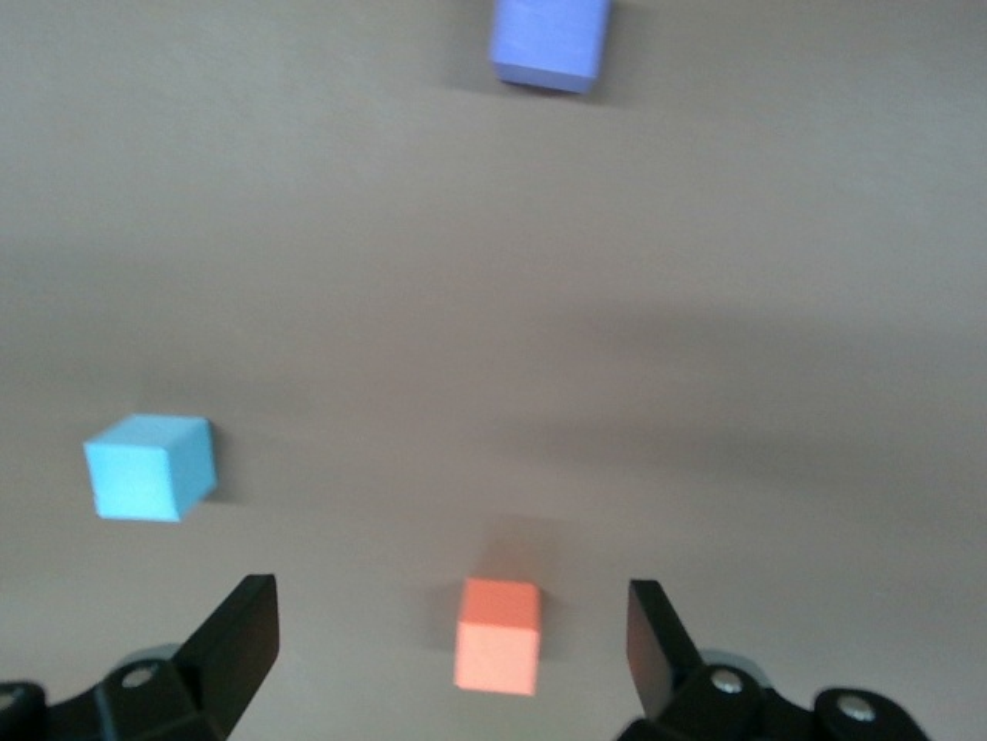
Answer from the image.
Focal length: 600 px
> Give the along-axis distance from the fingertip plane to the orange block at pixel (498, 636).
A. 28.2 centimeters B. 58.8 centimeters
A
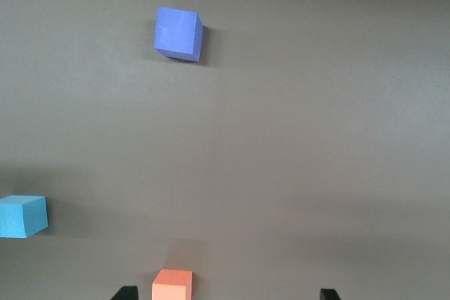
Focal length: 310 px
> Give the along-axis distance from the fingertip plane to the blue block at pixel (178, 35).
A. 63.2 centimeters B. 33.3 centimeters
B
